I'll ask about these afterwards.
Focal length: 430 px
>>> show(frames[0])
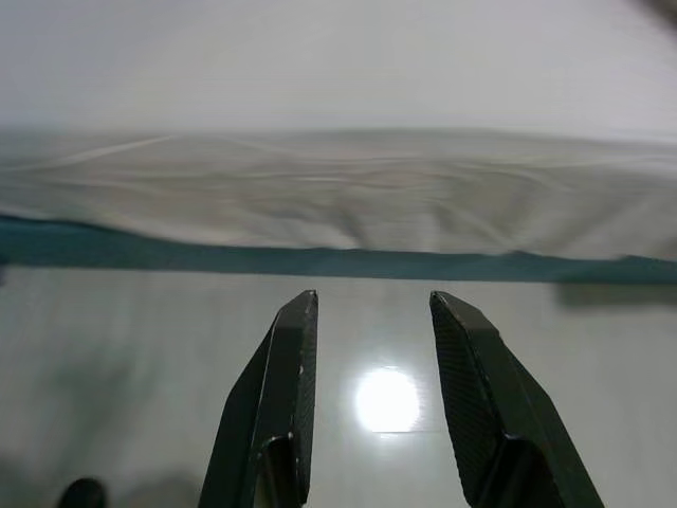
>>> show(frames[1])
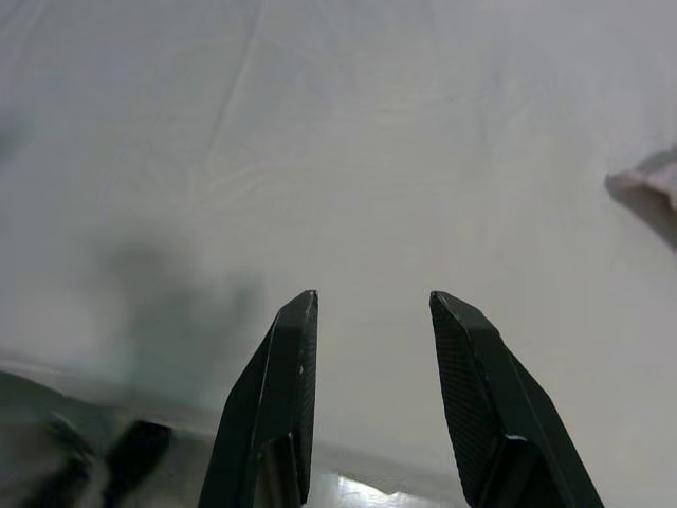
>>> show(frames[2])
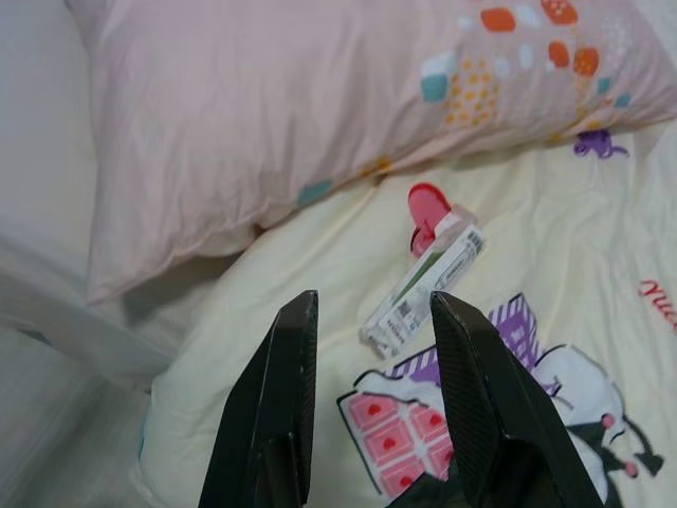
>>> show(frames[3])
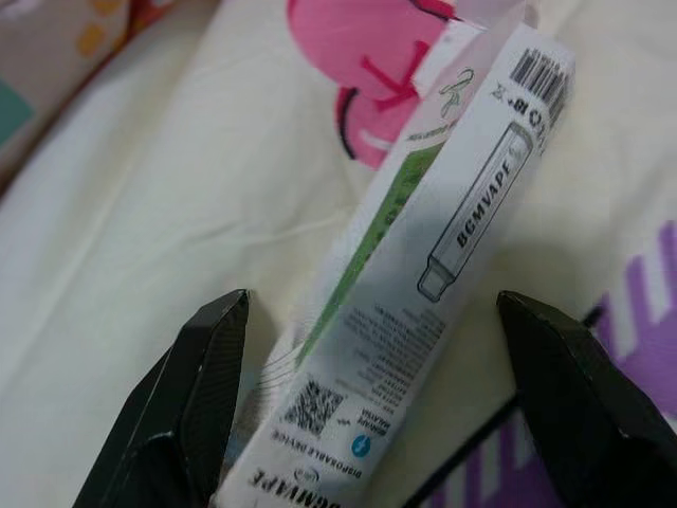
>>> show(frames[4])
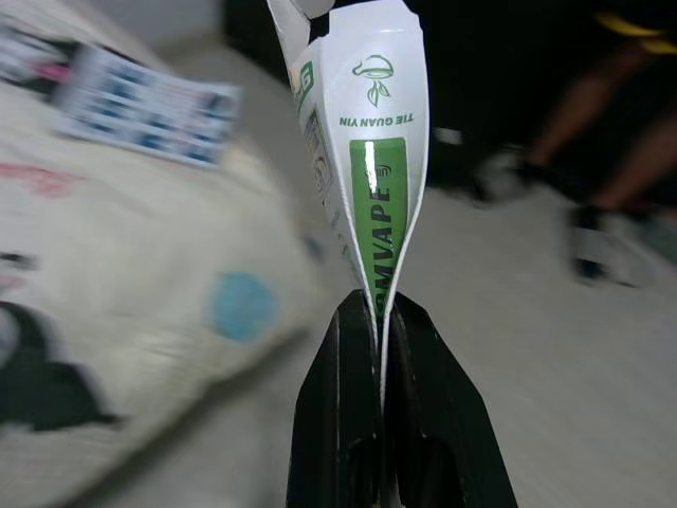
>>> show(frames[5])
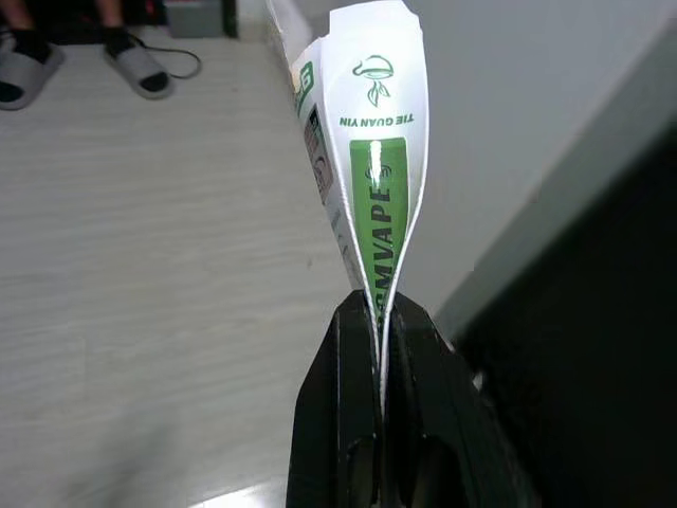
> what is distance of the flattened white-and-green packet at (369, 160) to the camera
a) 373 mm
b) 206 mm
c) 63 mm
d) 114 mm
d
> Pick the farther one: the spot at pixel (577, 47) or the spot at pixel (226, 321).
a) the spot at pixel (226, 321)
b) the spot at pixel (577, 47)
a
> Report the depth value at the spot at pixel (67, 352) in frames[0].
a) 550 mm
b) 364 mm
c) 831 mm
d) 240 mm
c
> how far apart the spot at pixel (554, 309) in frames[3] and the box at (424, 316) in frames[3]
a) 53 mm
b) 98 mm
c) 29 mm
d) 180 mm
c
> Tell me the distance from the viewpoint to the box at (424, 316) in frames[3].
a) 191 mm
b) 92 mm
b
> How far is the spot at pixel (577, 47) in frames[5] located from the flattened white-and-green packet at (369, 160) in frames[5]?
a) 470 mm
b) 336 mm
b
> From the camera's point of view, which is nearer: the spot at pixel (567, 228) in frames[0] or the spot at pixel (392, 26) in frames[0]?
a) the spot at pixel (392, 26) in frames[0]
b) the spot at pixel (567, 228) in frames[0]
a
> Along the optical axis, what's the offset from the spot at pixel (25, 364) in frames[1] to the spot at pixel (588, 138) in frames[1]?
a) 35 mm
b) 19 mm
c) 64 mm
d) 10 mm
c
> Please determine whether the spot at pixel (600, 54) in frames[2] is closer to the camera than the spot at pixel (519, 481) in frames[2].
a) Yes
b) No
b
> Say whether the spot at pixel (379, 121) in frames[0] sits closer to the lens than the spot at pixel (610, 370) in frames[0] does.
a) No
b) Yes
b
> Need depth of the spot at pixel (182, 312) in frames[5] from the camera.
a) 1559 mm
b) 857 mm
b
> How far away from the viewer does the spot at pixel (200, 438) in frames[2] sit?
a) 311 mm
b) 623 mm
a
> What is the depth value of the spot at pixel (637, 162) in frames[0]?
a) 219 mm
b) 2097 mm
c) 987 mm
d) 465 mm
d
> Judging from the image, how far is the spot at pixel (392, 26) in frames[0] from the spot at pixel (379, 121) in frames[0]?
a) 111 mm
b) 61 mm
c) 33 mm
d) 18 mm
a
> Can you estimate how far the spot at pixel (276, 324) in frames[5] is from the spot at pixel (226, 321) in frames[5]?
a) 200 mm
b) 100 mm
b
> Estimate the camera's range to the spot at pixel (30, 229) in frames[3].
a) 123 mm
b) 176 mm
a
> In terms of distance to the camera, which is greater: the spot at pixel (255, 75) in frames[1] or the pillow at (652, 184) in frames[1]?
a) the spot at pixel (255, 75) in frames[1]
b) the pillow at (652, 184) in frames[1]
a
